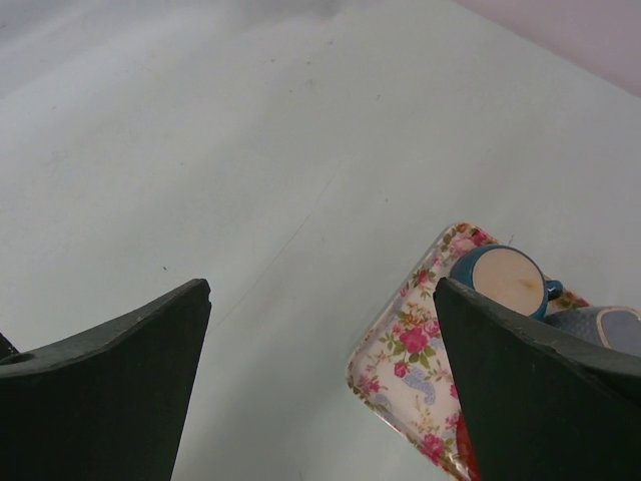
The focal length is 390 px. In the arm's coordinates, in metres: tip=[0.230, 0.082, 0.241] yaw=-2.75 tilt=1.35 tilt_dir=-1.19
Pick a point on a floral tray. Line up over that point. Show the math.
Floral tray: at (399, 373)
Going straight down, the gripper lands at: (310, 373)
Error right in the picture ≈ 0.081 m
Error up in the picture ≈ 0.000 m
Picture right, in the arm's axes = (cos(yaw), sin(yaw)) = (cos(-2.75), sin(-2.75)) = (-0.924, -0.382)
Picture up, in the arm's axes = (-sin(yaw), cos(yaw)) = (0.382, -0.924)
Move = error right × picture right + error up × picture up = 0.081 × (-0.924, -0.382) + 0.000 × (0.382, -0.924) = (-0.075, -0.031) m
Target = tip + move = (0.230, 0.082) + (-0.075, -0.031) = (0.155, 0.051) m
Length of the move = √((-0.075)² + (-0.031)²) = 0.081 m
Lined up already (within 0.02 m)? 0.081 ≥ 0.02, so no
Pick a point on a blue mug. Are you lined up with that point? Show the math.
Blue mug: at (495, 270)
Going straight down, the gripper lands at: (310, 373)
Error right in the picture ≈ 0.156 m
Error up in the picture ≈ 0.076 m
Picture right, in the arm's axes = (cos(yaw), sin(yaw)) = (cos(-2.75), sin(-2.75)) = (-0.924, -0.382)
Picture up, in the arm's axes = (-sin(yaw), cos(yaw)) = (0.382, -0.924)
Move = error right × picture right + error up × picture up = 0.156 × (-0.924, -0.382) + 0.076 × (0.382, -0.924) = (-0.115, -0.130) m
Target = tip + move = (0.230, 0.082) + (-0.115, -0.130) = (0.115, -0.048) m
Length of the move = √((-0.115)² + (-0.130)²) = 0.174 m
Lined up (within 0.02 m)? 0.174 ≥ 0.02, so no
